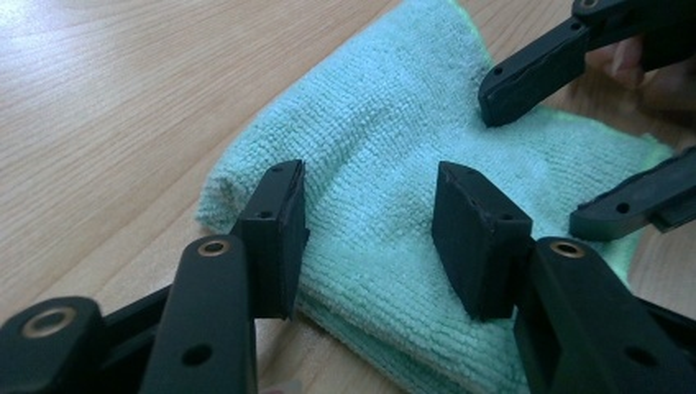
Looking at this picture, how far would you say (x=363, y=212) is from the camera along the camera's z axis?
101 millimetres

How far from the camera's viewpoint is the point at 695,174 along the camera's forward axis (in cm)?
9.1

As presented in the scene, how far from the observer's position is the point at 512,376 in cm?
7.3

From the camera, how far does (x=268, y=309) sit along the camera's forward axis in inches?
2.96

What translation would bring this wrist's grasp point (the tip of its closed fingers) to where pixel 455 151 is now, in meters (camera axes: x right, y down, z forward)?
(0.027, -0.023, 0.008)

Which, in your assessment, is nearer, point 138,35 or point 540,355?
point 540,355

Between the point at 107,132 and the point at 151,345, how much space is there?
3.73 inches

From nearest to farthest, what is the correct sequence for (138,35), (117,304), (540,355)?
(540,355)
(117,304)
(138,35)

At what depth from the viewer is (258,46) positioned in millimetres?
160

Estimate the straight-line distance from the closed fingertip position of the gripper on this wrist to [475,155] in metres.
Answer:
0.041

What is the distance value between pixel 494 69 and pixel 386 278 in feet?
0.305

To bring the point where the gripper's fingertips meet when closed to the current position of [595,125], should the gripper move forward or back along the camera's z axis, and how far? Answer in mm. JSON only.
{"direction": "forward", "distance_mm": 21}

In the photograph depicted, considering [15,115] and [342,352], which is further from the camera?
[15,115]

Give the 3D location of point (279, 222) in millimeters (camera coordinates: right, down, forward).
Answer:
(-14, 5, 71)

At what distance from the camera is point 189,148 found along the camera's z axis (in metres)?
0.128

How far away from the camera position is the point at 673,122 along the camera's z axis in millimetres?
172

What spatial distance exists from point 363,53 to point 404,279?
0.259 ft

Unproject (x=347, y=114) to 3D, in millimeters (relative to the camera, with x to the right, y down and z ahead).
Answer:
(0, -25, 105)

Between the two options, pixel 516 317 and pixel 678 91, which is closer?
pixel 516 317

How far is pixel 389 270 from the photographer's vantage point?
90mm

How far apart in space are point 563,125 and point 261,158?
0.382 ft

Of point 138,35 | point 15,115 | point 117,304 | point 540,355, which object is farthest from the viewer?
point 138,35

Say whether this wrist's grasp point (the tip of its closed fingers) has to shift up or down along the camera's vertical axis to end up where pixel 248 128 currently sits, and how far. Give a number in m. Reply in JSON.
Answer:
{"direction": "up", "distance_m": 0.026}

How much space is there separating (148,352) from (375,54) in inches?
4.25

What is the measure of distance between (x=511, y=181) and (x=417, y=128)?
34 millimetres

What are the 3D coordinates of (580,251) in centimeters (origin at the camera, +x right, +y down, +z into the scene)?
(4.4, 1.0, 6.8)

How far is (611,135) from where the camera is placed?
13.0cm
